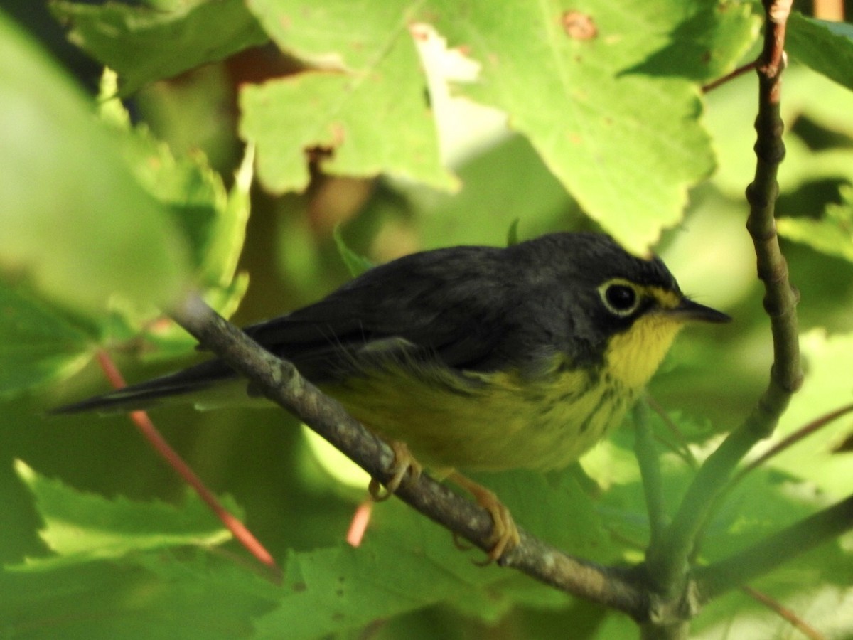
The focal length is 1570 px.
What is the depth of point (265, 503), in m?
0.37
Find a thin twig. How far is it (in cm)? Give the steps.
Location: (188, 471)
Edge pixels: (97, 355), (279, 579)
Size in pixels = √((279 − 97)² + (579 − 355)²) = 289 px
True size ≈ 5.3 cm
Distance from the camera = focal length × true size ÷ size in pixels = 1570 × 5.3 ÷ 289 = 28.8 cm
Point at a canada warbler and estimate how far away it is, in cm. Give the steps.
Location: (477, 350)
Edge pixels: (62, 407), (722, 320)
Size in pixels = √((722 − 62)² + (407 − 320)²) = 666 px
True size ≈ 14.3 cm
Distance from the camera = focal length × true size ÷ size in pixels = 1570 × 14.3 ÷ 666 = 33.7 cm
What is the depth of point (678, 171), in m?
0.23
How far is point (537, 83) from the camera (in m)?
0.23
